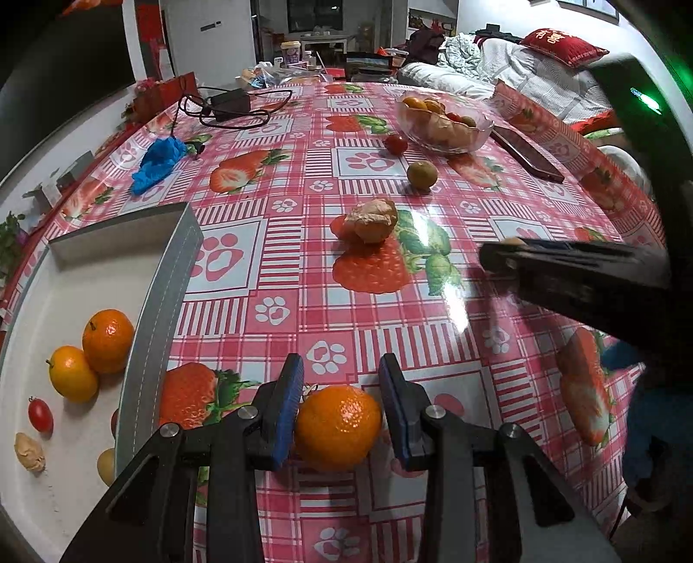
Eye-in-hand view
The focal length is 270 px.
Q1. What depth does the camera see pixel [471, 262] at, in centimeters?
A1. approximately 16.2 cm

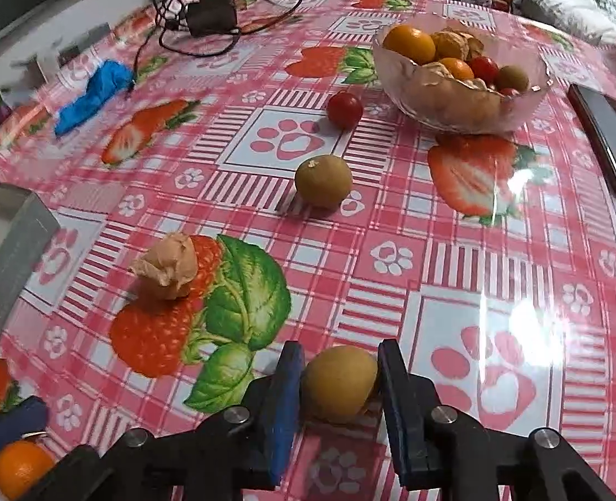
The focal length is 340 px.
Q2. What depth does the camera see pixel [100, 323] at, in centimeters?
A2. approximately 14.4 cm

